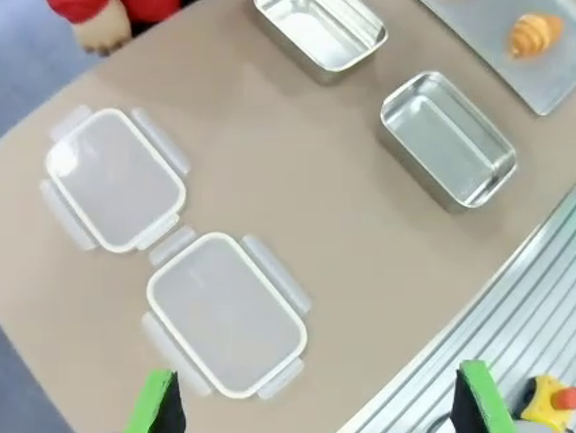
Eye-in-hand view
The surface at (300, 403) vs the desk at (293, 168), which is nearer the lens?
the surface at (300, 403)
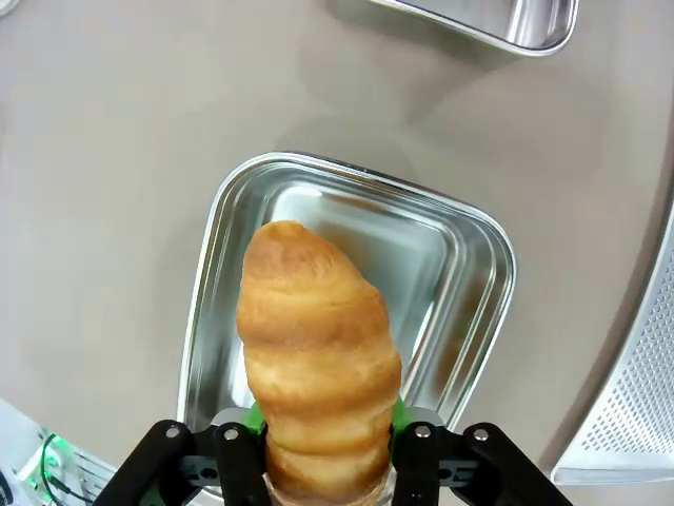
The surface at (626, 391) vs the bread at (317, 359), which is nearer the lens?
the bread at (317, 359)
